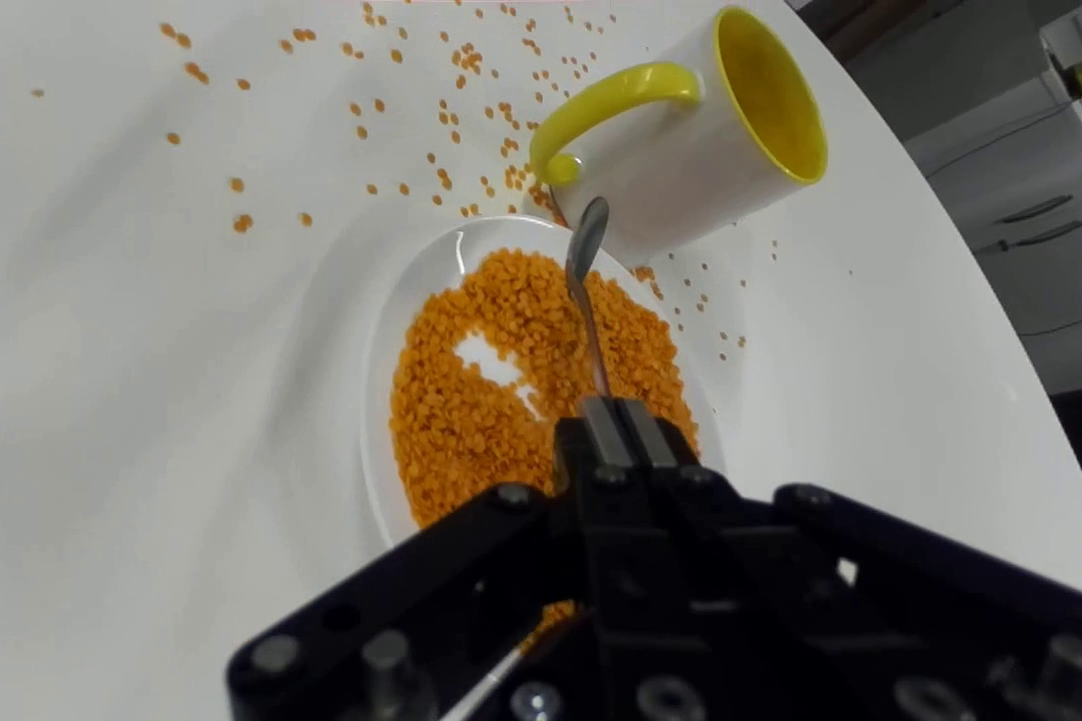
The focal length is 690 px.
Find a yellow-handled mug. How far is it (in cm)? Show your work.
Position in the image: (673, 174)
Edge pixels: (563, 216), (804, 75)
Size in the image = sqrt((804 - 563)^2 + (216 - 75)^2) = 279 px
True size: about 12.4 cm
Depth = focal length * true size / size in the image = 690 * 12.4 / 279 = 30.7 cm
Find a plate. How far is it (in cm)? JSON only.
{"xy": [376, 430], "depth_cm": 21.6}
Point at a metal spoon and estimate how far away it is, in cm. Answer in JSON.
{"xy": [587, 239], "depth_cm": 24.7}
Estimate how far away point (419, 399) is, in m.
0.23
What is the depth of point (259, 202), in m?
0.23
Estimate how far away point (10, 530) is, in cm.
16.2
